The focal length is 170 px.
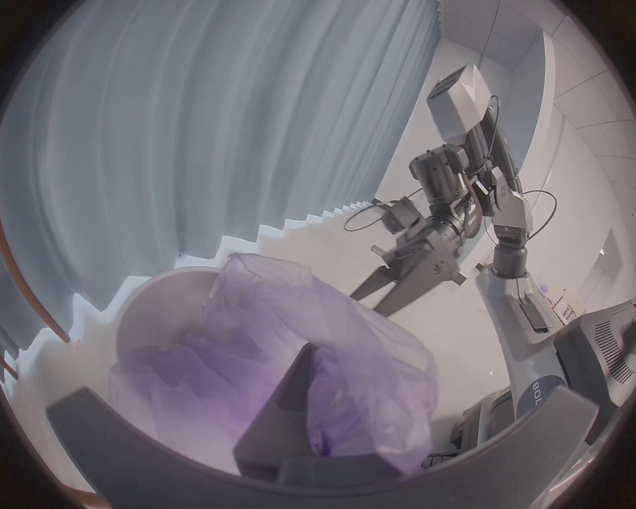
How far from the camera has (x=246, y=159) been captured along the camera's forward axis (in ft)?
1.610

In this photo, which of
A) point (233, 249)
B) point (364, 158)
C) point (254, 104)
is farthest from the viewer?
point (364, 158)

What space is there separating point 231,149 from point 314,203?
0.659 metres

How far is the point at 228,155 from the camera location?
0.432 meters

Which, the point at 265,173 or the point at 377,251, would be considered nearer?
the point at 265,173

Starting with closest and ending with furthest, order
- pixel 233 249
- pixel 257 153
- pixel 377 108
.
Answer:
pixel 257 153 → pixel 233 249 → pixel 377 108

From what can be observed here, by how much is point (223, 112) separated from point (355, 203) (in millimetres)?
1583

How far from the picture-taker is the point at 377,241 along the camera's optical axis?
1.255m

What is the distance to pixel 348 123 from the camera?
2.568ft

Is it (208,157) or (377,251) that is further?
(377,251)

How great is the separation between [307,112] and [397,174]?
74.74 inches

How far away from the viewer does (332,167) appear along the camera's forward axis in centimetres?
93.3

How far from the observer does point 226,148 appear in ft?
1.195

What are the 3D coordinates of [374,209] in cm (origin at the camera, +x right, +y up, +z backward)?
(70.8, 56.6, -206.9)

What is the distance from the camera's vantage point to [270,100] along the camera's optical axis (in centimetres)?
39.9

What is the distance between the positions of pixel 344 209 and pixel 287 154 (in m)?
1.037

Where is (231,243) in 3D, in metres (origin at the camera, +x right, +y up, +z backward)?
(-0.361, 0.047, -0.672)

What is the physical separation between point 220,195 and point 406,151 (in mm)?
2294

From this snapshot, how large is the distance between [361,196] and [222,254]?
153.4 centimetres

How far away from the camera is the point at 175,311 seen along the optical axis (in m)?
0.247

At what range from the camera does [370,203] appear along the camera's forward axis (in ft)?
7.346

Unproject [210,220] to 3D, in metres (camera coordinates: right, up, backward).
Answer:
(-0.317, 0.102, -0.453)

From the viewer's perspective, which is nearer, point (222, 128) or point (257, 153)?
point (222, 128)
